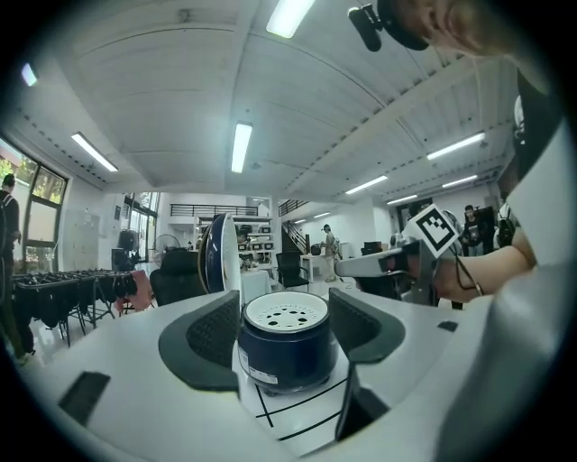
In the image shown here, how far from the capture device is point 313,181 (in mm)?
3749

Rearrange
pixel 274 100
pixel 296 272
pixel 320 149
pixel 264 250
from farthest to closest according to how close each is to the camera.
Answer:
pixel 264 250
pixel 296 272
pixel 320 149
pixel 274 100

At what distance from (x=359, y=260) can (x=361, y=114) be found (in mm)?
2319

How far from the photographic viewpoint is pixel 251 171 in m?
3.034

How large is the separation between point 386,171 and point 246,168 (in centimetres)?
362.2

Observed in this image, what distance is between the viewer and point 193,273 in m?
0.915

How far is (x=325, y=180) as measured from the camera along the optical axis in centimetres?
362.9

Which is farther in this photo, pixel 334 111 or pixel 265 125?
pixel 265 125

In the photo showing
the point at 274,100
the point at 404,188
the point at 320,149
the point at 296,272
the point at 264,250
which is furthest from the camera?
the point at 404,188

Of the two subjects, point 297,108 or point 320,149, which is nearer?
point 297,108

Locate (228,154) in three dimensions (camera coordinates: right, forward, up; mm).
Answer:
(-1078, 2235, 1321)

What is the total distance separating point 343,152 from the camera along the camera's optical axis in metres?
2.223

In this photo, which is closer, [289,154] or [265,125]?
[265,125]

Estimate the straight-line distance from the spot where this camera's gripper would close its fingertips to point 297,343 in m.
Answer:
0.213

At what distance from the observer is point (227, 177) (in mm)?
3142

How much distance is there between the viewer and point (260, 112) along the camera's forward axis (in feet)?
4.863

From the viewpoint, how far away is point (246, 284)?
210.0cm

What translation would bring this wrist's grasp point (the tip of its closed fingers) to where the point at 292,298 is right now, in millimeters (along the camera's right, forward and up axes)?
(11, 318, -190)

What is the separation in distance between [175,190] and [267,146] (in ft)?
8.933

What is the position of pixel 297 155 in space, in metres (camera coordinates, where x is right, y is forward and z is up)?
(0.202, 2.550, 1.418)

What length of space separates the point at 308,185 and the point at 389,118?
9.138 feet

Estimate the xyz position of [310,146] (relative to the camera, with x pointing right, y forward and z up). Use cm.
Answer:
(43.2, 227.2, 146.2)

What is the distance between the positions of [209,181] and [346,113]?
329.1cm

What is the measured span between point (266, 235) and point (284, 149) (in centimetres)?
209.1

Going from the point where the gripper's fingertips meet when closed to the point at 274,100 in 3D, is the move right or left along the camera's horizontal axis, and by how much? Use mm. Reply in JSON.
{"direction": "left", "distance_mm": 162}

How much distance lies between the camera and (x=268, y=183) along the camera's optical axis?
12.410 ft

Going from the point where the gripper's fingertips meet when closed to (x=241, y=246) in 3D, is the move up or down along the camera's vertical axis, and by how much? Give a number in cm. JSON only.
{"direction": "down", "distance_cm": 45.0}
